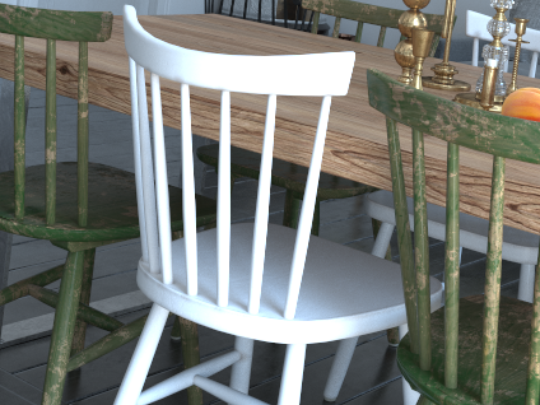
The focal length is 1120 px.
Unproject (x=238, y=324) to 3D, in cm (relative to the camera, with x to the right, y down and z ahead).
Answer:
(-4, 17, 169)

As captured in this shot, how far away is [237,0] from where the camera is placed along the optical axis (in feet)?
23.1

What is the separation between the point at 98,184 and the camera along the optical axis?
2291 millimetres

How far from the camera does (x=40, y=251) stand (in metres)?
3.29

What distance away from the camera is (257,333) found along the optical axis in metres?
1.69

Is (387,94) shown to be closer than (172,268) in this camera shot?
Yes

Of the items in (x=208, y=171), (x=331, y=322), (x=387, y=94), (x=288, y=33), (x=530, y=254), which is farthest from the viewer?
(x=208, y=171)

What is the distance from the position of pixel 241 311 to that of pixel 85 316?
2.01ft

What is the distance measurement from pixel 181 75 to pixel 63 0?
5103mm

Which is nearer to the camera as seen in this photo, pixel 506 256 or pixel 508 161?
pixel 508 161

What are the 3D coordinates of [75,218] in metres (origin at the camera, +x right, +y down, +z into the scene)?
(-0.34, 0.02, 2.05)

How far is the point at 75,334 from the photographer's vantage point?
2521mm

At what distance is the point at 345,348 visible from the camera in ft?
8.20

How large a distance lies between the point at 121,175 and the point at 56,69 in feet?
1.41

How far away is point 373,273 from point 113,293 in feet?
4.05

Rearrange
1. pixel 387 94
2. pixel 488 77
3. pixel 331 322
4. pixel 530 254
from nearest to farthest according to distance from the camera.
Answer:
pixel 387 94 → pixel 331 322 → pixel 488 77 → pixel 530 254

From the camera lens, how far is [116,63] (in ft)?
6.63

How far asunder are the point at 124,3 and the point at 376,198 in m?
4.71

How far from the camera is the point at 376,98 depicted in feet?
4.91

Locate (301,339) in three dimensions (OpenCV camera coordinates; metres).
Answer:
(0.05, 0.19, 1.69)

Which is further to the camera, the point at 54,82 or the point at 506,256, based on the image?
the point at 506,256

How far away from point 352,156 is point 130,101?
0.46 metres

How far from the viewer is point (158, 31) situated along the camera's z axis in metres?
2.60
